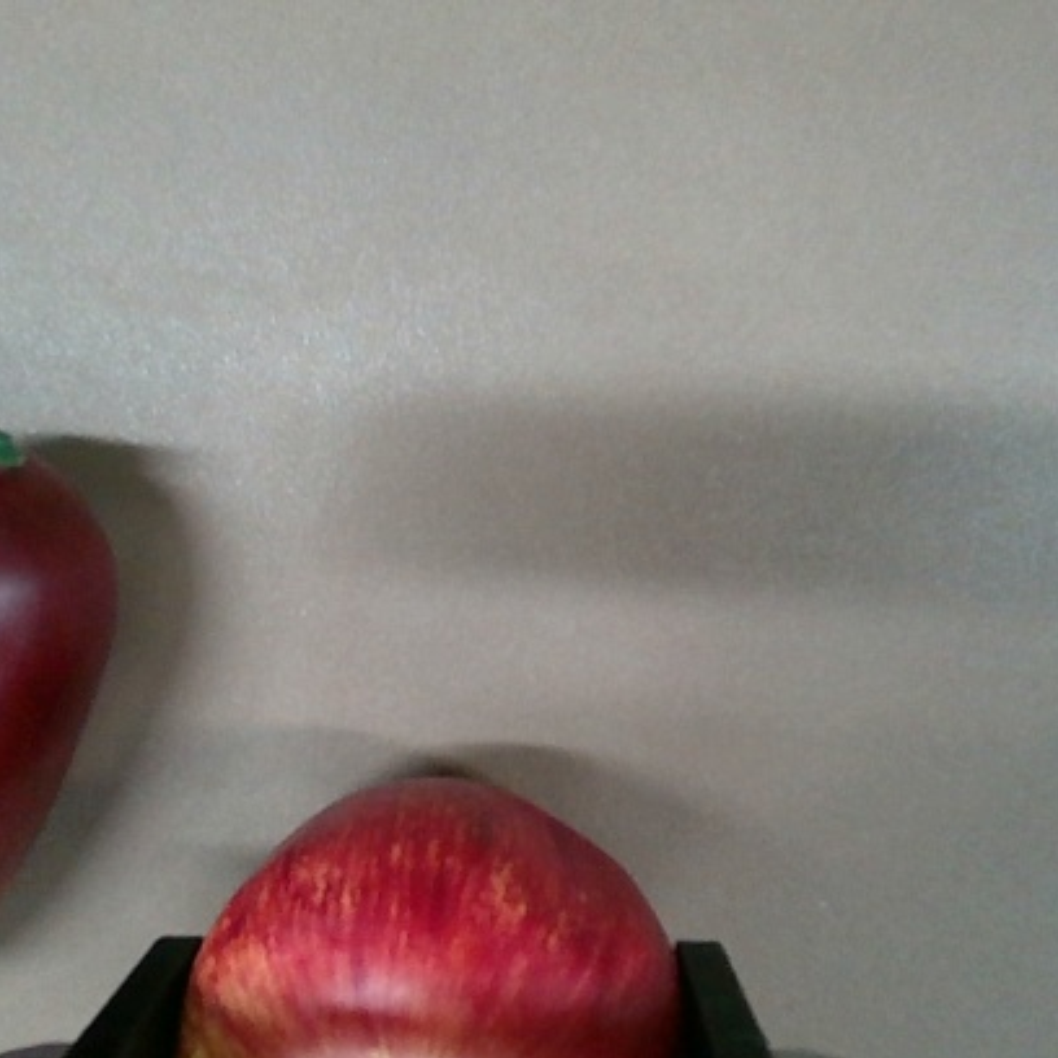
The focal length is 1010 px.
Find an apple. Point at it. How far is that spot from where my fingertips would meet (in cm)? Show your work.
Where the fingertips would meet: at (437, 1013), depth ≈ 16.4 cm
Apple: at (431, 1022), depth ≈ 12.1 cm
Forward = object depth - fingertip depth = 12.1 - 16.4 = -4.3 cm
Right of the fingertips ≈ 0.2 cm
Down from the fingertips ≈ -1.5 cm
Straight-line distance = √(forward² + right² + down²) = √((-4.3)² + 0.2² + (-1.5)²) = 4.6 cm
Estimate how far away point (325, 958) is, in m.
0.124
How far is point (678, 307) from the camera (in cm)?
16.3
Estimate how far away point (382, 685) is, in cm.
17.9
